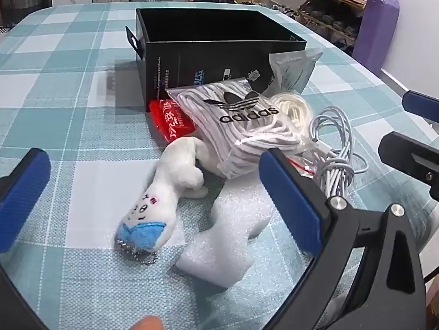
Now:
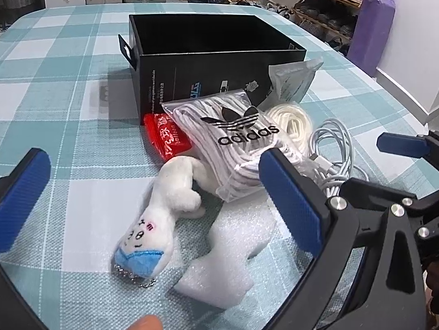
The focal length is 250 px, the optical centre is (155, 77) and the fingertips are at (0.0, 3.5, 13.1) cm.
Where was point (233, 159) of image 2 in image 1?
[233, 136]
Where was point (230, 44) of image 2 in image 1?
[233, 35]
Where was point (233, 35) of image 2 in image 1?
[236, 27]
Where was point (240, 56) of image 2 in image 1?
[242, 45]
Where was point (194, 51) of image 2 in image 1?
[198, 40]
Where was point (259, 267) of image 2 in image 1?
[260, 248]
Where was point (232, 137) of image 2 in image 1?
[233, 116]
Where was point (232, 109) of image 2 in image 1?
[233, 93]
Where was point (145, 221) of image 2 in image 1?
[149, 195]
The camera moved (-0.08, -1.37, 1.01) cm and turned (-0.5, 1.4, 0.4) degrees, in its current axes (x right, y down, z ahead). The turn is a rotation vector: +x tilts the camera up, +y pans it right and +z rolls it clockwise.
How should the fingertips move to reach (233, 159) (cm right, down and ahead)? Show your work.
Same point in image 1: (233, 136)
Lens distortion: too large to triangulate
Depth ≈ 13.4 cm
Right of the camera ≈ 4.5 cm
Down from the camera ≈ 4.8 cm
From the fingertips = (right, down, depth) − fingertips = (4.5, 4.8, 13.4) − (0.0, 3.5, 13.1) = (4.5, 1.3, 0.3) cm
Between the fingers? maybe
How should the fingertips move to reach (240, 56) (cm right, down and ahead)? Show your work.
Same point in image 1: (242, 45)
Lens distortion: small
Without the rotation = (242, 45) rotated by (0.5, -1.4, -0.4) degrees = (235, 42)
Parallax in y = 42 − 56 = -14 px
Pixels from centre = 42 − 77 = -35 px
Depth = (focal length × move down − pixels from centre × move ahead) / parallax = (250 × (-1.37) − (-35) × 1.01) / (-14) = (-342.5 − (-35.35)) / (-14) = -307.15 / (-14) = 21.9 cm
Right of the camera ≈ 7.8 cm
Down from the camera ≈ -1.9 cm
From the fingertips = (right, down, depth) − fingertips = (7.8, -1.9, 21.9) − (0.0, 3.5, 13.1) = (7.8, -5.4, 8.8) cm
Between the fingers? no
